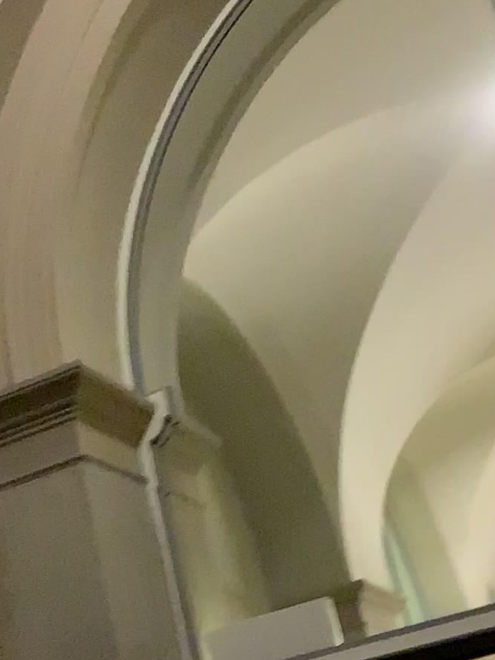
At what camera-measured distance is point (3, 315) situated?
3.16m

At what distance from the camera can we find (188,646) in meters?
3.09

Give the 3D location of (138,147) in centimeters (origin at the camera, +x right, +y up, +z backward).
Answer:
(-33, 55, -362)

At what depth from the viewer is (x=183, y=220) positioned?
3922mm

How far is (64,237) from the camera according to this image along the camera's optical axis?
329 cm

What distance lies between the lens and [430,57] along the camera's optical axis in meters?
5.14

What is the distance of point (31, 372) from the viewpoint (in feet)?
10.2

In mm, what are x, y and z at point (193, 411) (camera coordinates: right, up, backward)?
(-175, -265, -3892)

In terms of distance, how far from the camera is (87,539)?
3.00 m

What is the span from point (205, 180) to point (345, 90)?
4.03 feet

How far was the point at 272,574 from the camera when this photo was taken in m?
3.60

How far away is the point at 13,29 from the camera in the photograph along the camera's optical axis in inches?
134

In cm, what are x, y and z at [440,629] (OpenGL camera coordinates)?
(47, -73, -291)
